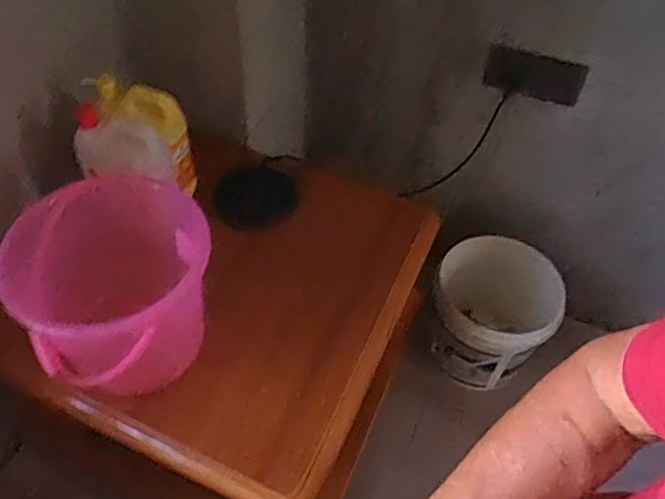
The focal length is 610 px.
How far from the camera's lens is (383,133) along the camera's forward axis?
1.348 meters

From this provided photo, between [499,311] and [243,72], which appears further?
[499,311]

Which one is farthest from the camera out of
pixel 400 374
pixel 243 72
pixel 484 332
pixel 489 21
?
pixel 400 374

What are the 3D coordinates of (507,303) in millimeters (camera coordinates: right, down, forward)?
(407, 125, 1435)

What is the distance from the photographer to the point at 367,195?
1116 mm

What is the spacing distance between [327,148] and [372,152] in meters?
0.123

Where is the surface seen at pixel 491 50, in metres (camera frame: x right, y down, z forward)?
(0.264, -0.331, 1.026)

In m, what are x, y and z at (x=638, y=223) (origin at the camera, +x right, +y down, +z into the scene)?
(0.690, -0.058, 1.408)

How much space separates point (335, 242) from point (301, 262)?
7.8cm

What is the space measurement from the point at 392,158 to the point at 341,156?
12.1 cm

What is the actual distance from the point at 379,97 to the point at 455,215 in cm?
35.1

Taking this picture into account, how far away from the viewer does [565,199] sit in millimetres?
1372

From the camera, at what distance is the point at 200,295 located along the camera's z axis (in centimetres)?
75.0

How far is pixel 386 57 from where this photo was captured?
1084 mm

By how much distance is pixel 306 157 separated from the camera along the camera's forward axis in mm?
1230

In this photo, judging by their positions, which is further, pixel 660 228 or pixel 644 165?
pixel 660 228

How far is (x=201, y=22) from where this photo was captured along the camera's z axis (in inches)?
38.56

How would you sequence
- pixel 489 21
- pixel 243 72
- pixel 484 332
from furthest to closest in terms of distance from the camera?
pixel 484 332
pixel 243 72
pixel 489 21

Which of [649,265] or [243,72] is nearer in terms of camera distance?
[243,72]

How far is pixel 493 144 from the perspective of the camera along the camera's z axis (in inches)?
48.60

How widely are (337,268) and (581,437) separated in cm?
80.8

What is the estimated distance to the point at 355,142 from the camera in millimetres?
1420

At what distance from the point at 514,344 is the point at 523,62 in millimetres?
539
